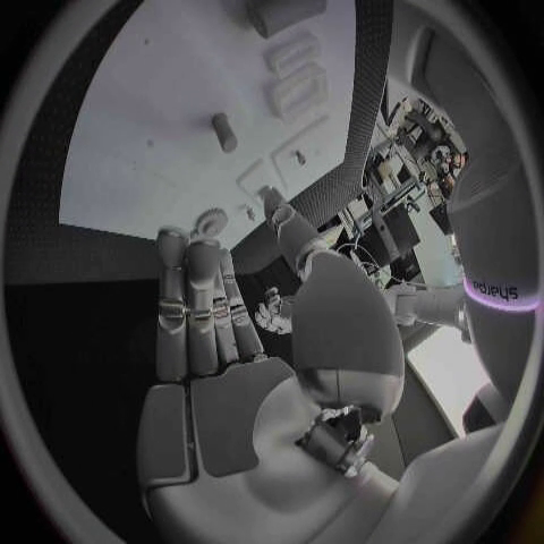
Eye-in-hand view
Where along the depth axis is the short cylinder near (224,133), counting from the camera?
4.5 in
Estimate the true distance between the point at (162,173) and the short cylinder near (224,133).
3.5 in
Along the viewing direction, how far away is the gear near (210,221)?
10.0 in
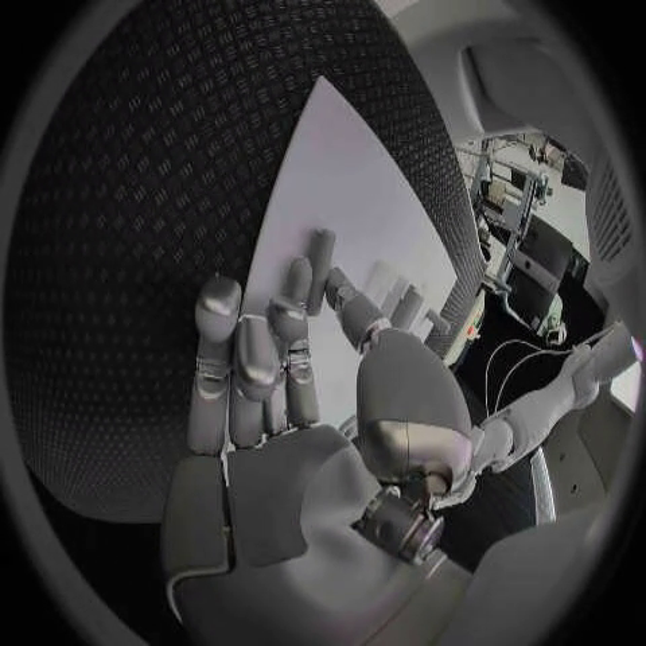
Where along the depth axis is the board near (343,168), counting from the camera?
4.0 in
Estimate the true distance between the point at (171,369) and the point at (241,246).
3.6 in
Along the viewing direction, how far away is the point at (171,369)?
4.2 in
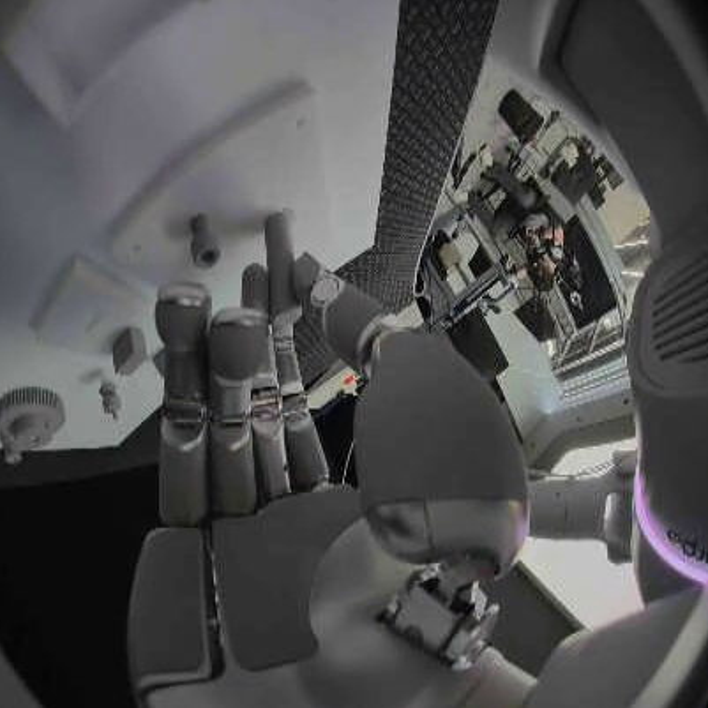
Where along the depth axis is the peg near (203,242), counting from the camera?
3.4 in
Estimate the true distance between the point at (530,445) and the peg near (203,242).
175.8 in
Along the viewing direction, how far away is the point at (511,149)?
70.3 in
